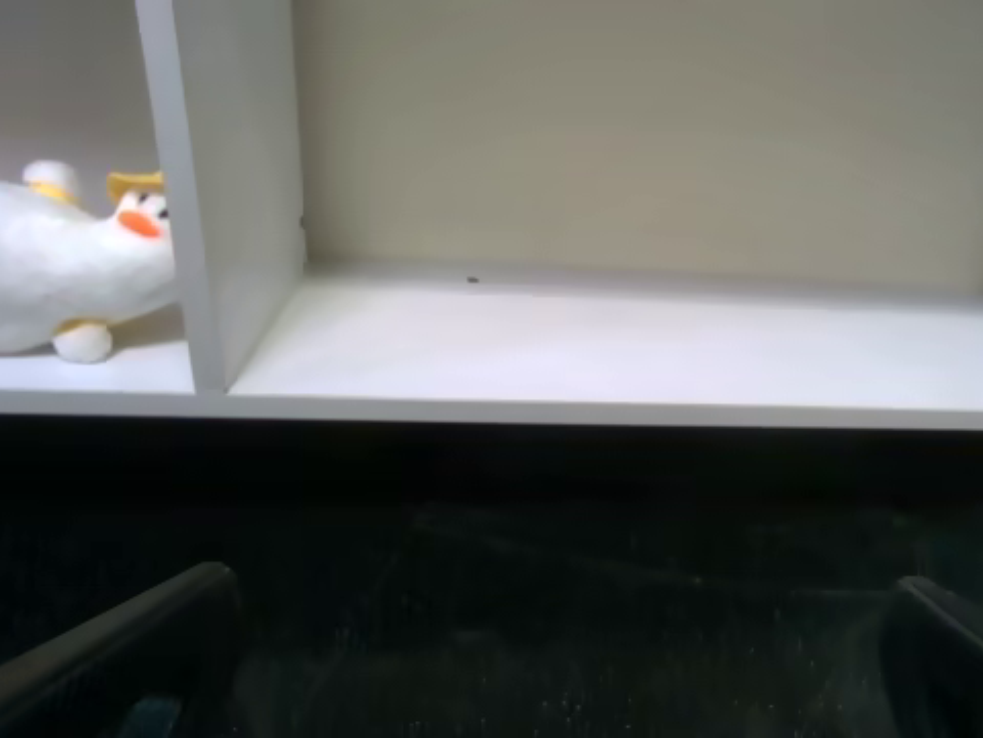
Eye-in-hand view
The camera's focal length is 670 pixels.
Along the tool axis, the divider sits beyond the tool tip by 0.210 meters.
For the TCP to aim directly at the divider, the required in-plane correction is 0.149 meters left and 0.011 meters up.
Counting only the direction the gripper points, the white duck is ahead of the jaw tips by 0.200 meters.
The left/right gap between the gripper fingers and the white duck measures 0.231 meters left.
